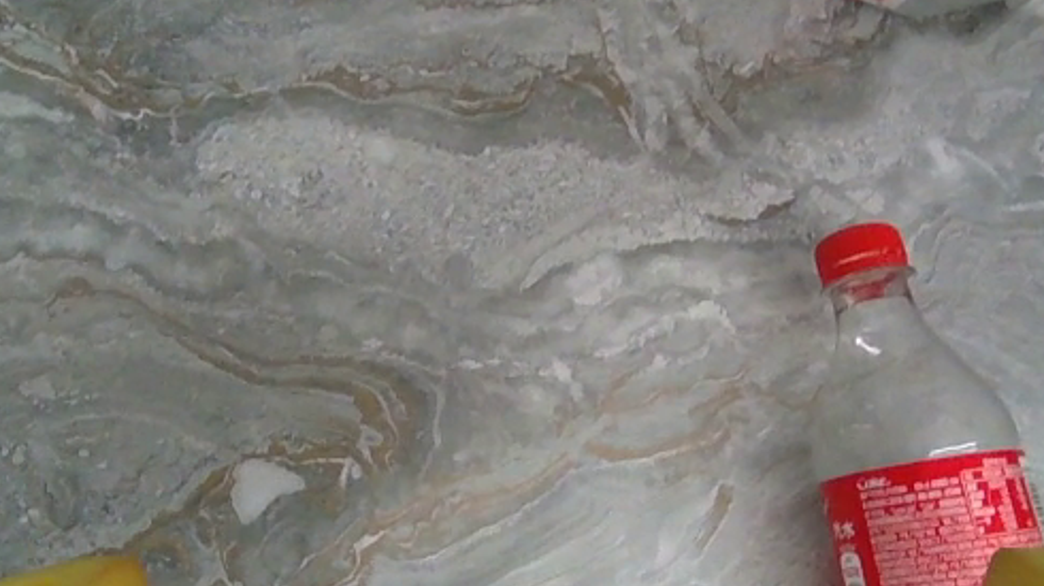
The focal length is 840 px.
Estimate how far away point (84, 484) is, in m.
0.25
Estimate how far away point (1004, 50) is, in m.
0.39
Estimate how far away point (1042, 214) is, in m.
0.36
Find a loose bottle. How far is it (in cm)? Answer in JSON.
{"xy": [915, 523], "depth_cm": 24.0}
